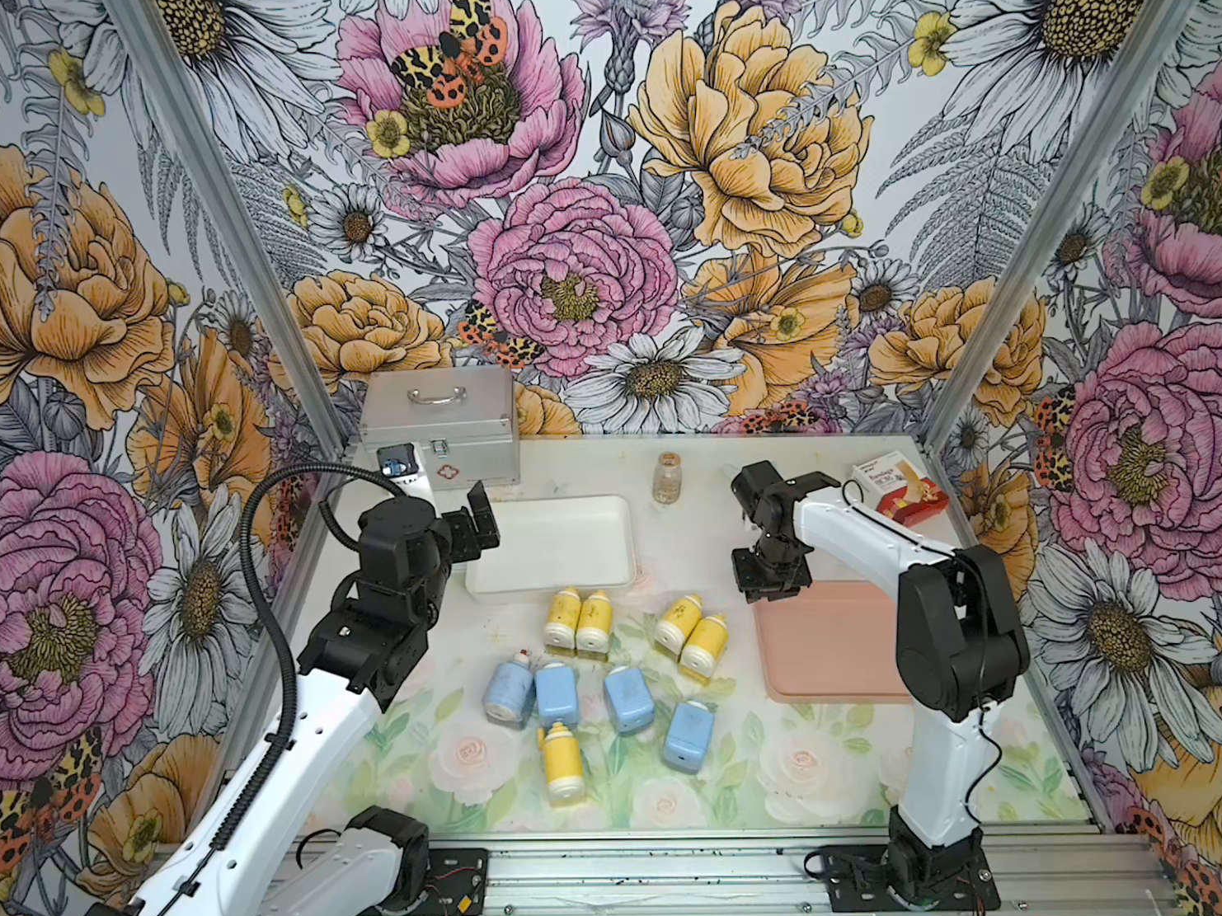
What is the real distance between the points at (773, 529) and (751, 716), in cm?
30.4
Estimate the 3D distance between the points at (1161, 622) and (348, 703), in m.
0.919
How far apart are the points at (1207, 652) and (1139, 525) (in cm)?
16.6
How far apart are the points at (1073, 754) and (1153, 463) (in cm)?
43.4
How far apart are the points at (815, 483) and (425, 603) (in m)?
0.450
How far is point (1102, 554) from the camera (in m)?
0.854
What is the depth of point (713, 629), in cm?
89.2
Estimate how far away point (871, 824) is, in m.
0.800
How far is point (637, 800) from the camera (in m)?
0.817
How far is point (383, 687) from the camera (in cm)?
51.8
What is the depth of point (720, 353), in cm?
112.6
